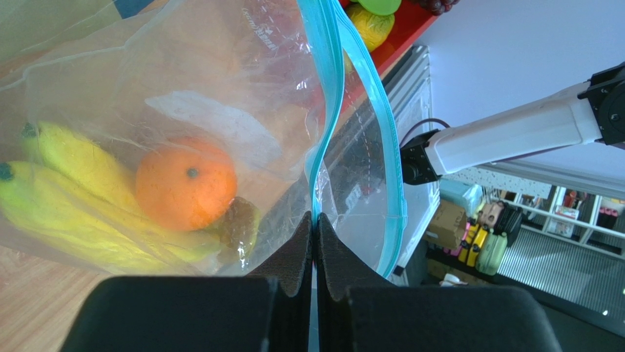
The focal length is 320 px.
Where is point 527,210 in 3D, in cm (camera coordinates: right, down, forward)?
(265.7, 40.3, 397.3)

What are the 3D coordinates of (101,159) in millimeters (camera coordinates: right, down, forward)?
(-159, -15, 232)

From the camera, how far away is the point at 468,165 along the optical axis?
0.443 meters

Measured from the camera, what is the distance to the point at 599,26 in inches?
20.18

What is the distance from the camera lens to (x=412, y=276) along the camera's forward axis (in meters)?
3.708

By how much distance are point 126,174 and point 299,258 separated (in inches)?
8.36

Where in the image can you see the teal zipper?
(330, 110)

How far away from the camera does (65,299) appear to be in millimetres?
268

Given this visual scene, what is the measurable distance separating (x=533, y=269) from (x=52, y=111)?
4644 millimetres

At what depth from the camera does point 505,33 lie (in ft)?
1.961

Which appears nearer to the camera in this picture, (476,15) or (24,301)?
(24,301)

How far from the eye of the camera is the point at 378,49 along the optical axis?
1.442 ft

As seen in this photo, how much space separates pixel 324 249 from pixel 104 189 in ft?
0.693

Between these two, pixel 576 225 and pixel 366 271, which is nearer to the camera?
pixel 366 271

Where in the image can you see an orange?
(185, 184)

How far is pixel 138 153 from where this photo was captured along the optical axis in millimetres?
252

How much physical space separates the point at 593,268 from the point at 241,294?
486.4 centimetres

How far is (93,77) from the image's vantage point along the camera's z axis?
22.6 centimetres
